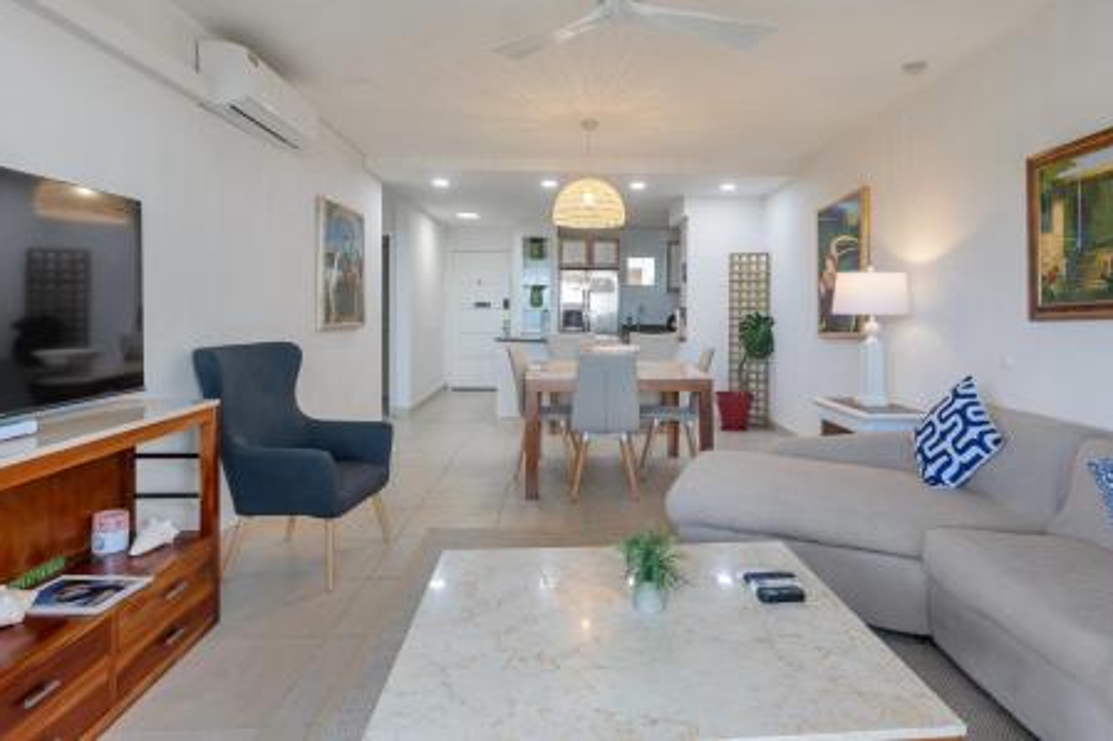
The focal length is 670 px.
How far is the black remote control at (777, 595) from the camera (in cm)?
172.7
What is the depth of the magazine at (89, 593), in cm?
185.5
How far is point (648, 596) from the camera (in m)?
1.65
